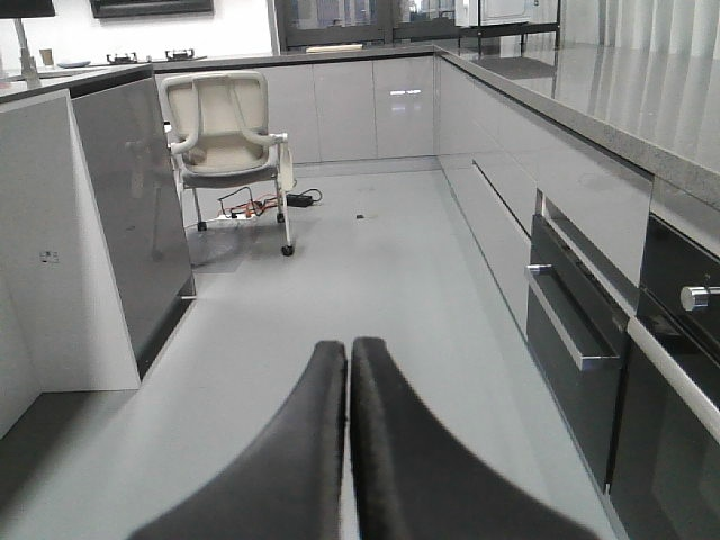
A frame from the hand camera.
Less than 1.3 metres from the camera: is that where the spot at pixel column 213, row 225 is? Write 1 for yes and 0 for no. 0
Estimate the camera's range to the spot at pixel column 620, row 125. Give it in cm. 90.8 centimetres.
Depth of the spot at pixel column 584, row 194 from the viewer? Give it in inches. 42.7 inches.
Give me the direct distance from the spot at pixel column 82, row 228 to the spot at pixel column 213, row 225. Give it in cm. 161.7 centimetres.
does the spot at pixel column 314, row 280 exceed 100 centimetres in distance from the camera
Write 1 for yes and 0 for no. 1
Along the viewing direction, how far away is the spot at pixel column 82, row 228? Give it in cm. 156.2 centimetres.
